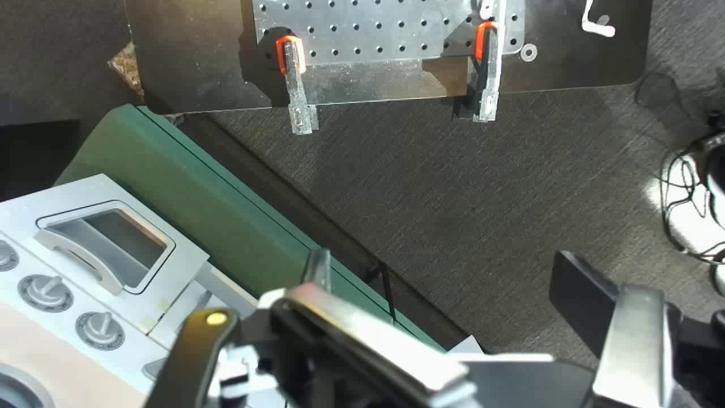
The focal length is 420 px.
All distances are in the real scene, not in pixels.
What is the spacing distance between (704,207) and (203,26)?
57.36 inches

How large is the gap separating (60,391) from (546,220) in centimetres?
124.0

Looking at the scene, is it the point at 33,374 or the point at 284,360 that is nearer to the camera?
the point at 284,360

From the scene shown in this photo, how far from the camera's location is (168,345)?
0.559 m

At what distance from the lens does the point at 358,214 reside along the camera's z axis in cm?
128.3

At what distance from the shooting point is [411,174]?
1.255 metres

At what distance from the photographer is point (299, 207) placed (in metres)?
1.272

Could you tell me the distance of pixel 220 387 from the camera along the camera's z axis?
0.080m

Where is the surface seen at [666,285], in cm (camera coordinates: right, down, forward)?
(97.9, 25.6, 134.8)

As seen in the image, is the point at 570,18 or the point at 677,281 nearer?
the point at 570,18

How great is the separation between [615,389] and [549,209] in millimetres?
1316

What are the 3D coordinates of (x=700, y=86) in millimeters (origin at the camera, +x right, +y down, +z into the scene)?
(958, -341, 1188)

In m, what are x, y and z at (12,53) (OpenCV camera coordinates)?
(-0.979, -0.425, 1.157)

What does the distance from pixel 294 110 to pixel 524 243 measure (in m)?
1.048

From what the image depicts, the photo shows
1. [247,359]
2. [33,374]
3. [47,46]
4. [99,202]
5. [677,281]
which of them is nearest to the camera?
[247,359]

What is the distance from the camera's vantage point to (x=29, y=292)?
465 millimetres

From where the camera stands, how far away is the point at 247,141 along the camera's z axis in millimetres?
1225

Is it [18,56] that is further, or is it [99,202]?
[18,56]

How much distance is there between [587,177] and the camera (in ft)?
4.135

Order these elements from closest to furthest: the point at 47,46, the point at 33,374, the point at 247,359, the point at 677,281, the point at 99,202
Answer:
1. the point at 247,359
2. the point at 33,374
3. the point at 99,202
4. the point at 47,46
5. the point at 677,281

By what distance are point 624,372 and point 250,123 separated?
122.5 cm

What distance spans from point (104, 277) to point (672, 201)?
1468mm

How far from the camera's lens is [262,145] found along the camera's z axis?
48.38 inches
